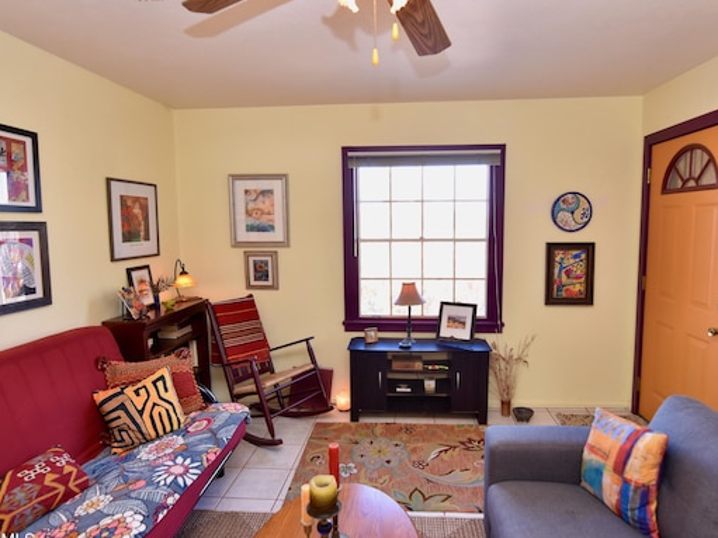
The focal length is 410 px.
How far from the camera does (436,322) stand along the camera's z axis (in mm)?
3405

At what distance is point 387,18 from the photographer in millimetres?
1942

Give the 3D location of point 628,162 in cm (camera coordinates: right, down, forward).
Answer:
(211, -83, 308)

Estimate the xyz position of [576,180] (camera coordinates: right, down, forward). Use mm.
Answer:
(1731, -702, 3155)

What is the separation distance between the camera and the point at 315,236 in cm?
348

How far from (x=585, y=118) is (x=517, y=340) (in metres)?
1.84

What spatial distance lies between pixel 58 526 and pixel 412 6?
7.32 feet

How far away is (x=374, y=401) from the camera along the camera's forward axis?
3221mm

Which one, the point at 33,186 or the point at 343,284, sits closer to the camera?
the point at 33,186

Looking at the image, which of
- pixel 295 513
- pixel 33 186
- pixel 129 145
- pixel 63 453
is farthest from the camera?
pixel 129 145

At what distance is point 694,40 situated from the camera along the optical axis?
2.08 m

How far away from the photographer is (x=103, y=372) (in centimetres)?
237

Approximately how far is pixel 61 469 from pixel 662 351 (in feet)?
11.8

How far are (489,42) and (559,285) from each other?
1971 mm

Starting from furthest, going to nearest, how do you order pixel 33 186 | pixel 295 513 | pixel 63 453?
pixel 33 186
pixel 63 453
pixel 295 513

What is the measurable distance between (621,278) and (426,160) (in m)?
1.84

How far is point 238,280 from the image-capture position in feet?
11.8

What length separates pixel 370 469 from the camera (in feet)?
8.48

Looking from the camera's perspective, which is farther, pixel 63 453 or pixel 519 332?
pixel 519 332

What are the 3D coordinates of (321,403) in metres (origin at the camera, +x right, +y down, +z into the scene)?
(-0.30, 1.11, 3.42)

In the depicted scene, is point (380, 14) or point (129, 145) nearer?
point (380, 14)

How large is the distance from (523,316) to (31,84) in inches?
139

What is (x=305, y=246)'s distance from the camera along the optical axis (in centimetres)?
350
